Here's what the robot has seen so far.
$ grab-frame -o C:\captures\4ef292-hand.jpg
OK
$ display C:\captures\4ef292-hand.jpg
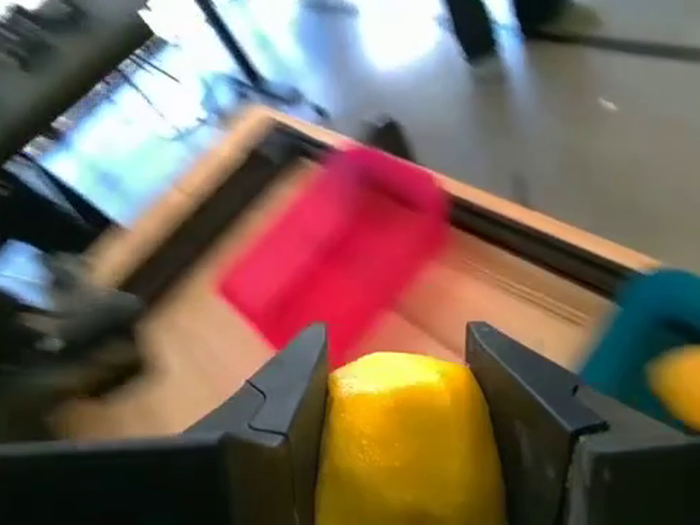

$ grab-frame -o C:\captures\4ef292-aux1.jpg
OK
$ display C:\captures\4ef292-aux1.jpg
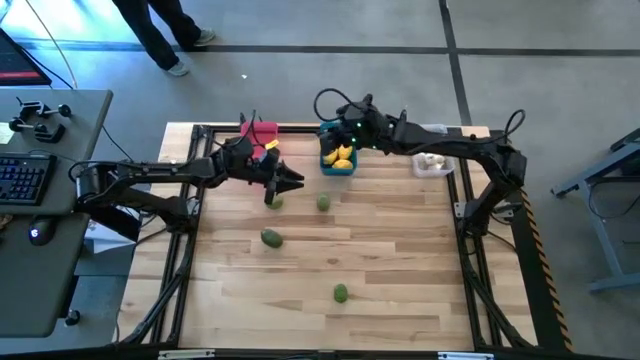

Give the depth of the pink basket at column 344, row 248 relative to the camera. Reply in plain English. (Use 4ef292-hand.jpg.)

46.4 cm.

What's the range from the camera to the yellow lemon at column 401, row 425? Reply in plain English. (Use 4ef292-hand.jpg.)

It's 7.7 cm away.

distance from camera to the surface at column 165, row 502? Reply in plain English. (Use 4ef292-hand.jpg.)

The camera is 3.5 cm from the surface at column 165, row 502.

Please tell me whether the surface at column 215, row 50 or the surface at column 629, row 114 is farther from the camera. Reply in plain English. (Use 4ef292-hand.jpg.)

It's the surface at column 215, row 50.

